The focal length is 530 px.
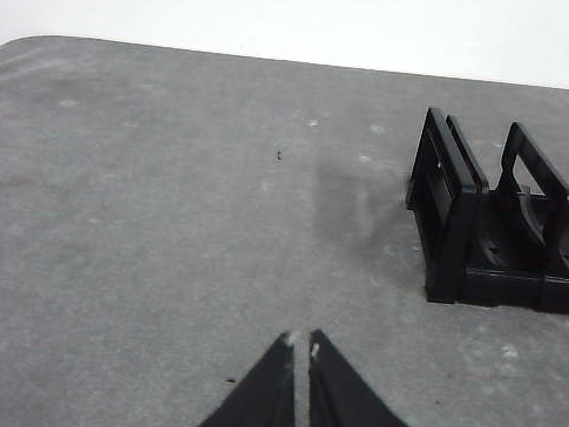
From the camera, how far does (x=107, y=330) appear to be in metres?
0.29

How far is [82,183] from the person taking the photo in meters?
0.41

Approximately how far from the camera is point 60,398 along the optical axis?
25.1 centimetres

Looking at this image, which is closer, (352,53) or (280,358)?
(280,358)

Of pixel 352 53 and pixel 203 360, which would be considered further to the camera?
pixel 352 53

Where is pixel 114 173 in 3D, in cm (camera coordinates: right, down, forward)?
(-13.6, -3.2, 43.3)

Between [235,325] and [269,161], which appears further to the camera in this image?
[269,161]

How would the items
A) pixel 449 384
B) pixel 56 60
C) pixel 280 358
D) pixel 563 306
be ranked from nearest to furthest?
pixel 280 358, pixel 449 384, pixel 563 306, pixel 56 60

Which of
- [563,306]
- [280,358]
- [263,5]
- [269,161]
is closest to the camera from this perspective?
[280,358]

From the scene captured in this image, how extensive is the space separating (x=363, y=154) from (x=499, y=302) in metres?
0.22

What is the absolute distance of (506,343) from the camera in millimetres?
302

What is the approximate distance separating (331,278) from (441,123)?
0.13 m

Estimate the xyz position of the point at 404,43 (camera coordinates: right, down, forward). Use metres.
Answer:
(0.162, -0.229, 0.720)

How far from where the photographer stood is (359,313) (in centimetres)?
31.6

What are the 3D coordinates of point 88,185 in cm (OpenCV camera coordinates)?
(-14.9, -2.1, 41.2)

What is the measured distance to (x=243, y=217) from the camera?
1.293 feet

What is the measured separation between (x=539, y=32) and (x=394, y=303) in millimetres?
543

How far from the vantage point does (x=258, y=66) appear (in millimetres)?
661

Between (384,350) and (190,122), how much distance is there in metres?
0.33

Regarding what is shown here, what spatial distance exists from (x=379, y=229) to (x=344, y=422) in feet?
1.05

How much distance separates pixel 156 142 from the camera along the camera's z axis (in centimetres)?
48.6

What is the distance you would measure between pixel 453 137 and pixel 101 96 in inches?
14.64

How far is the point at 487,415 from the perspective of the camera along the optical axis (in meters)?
0.26
